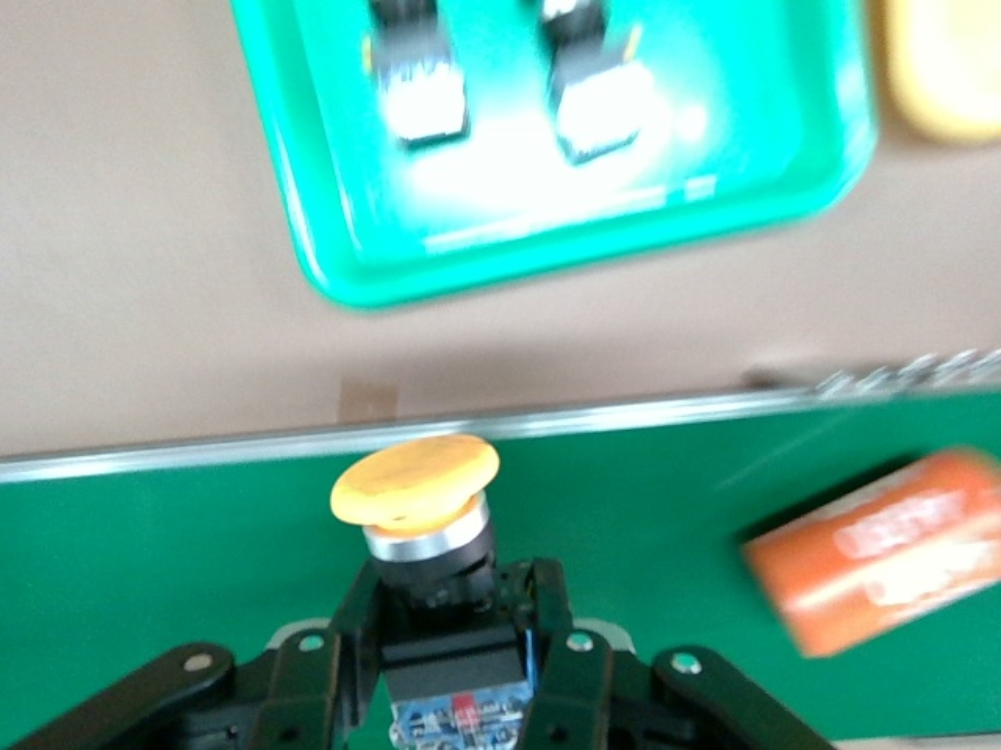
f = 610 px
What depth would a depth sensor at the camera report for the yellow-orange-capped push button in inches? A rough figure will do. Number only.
5

